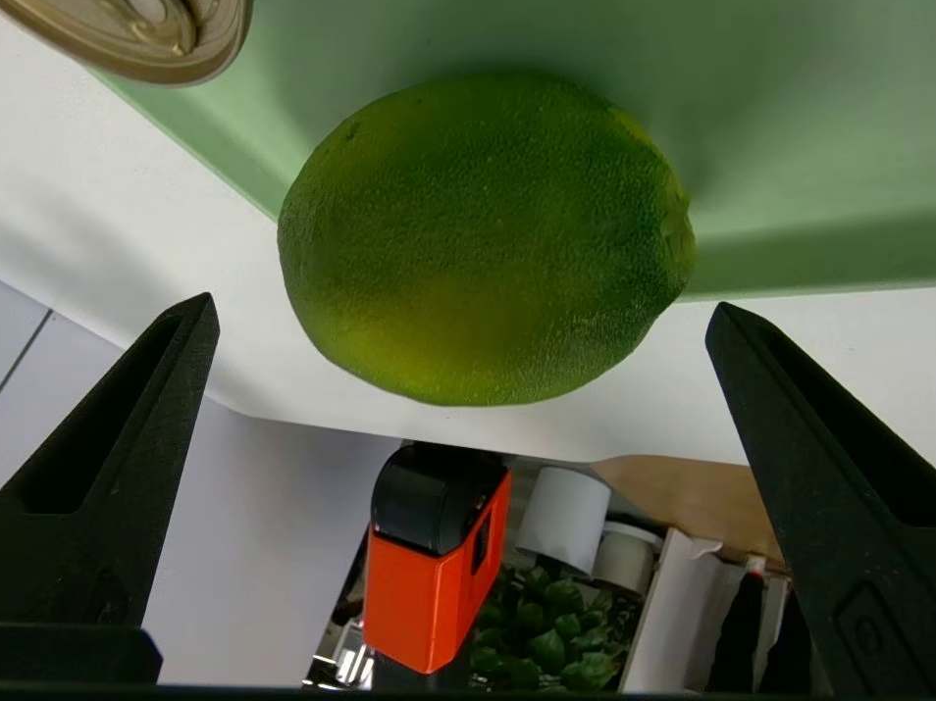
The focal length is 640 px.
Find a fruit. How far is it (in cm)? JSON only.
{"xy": [485, 235], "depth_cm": 9.8}
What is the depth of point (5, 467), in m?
0.51
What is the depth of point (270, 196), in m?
0.19
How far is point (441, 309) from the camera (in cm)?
10.3
